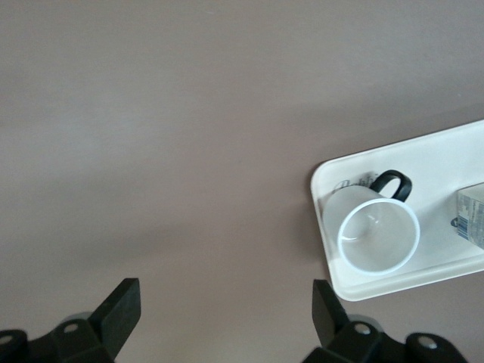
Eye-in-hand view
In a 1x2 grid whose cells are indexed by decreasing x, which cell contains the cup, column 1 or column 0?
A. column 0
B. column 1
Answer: A
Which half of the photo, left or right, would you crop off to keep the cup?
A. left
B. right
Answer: A
